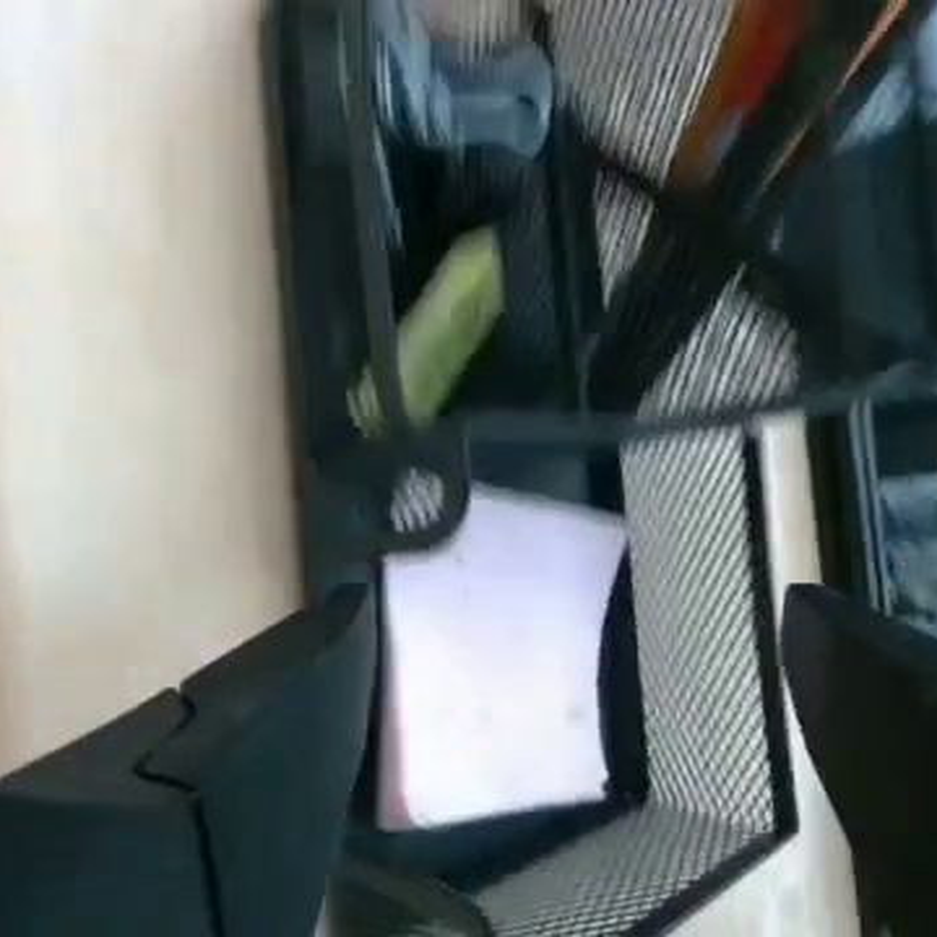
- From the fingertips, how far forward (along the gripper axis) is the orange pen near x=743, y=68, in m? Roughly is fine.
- 0.09 m
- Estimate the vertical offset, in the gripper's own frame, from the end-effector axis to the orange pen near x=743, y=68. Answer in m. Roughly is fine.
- up 0.07 m
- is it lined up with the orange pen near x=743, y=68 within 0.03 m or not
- no
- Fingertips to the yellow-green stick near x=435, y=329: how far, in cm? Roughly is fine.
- 9 cm
